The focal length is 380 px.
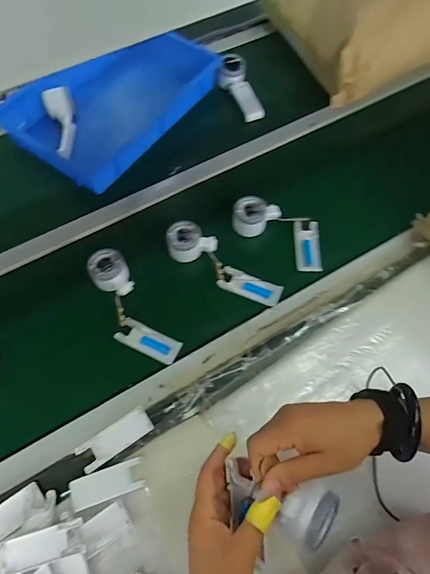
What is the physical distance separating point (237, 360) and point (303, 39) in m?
0.727

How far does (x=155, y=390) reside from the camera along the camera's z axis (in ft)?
1.930

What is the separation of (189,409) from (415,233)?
49.7cm

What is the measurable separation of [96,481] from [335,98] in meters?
0.829

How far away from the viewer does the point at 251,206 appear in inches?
26.94

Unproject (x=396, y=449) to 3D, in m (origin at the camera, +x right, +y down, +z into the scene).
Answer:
(0.172, 0.154, 0.363)

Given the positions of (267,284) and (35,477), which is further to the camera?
(267,284)

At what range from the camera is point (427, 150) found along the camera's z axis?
1085 mm

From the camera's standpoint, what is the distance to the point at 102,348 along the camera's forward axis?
2.662 feet

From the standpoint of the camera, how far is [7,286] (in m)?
0.749

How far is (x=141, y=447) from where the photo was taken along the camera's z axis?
0.542 meters

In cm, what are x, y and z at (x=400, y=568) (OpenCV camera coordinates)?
(14.0, 21.3, 28.9)

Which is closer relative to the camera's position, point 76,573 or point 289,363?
point 76,573

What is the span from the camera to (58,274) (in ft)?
2.587

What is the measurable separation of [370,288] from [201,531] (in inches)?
19.02

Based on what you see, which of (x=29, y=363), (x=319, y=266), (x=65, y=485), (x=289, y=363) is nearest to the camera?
(x=65, y=485)

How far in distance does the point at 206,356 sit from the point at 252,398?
0.319ft

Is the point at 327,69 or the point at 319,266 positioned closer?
the point at 319,266

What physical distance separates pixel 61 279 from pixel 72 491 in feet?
1.382

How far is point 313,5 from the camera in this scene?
2.582 feet

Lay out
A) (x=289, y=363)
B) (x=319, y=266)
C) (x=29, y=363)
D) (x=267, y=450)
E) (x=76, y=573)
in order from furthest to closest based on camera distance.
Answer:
(x=29, y=363)
(x=319, y=266)
(x=289, y=363)
(x=76, y=573)
(x=267, y=450)

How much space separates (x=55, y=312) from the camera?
2.584ft

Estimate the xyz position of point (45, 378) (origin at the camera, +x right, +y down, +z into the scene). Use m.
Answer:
(-0.341, 0.184, 0.769)
